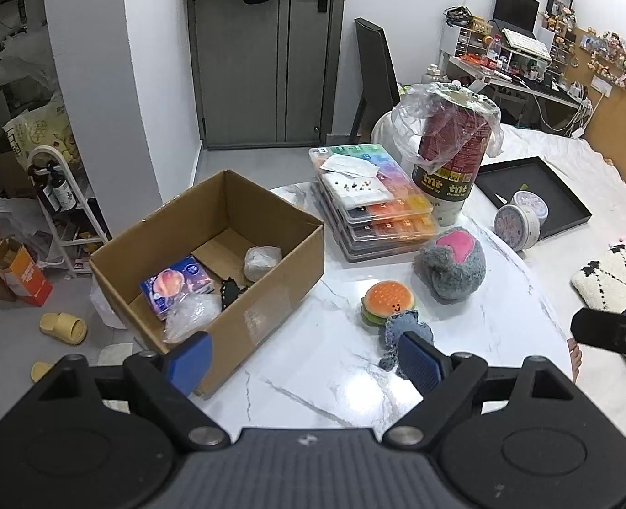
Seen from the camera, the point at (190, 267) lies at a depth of 37 centimeters.
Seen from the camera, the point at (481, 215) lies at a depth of 95 centimeters.
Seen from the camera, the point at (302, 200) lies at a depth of 54 centimeters.
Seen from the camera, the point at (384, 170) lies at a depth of 50 centimeters.
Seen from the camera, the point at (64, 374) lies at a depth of 7 centimeters.
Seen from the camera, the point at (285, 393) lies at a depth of 32 centimeters.
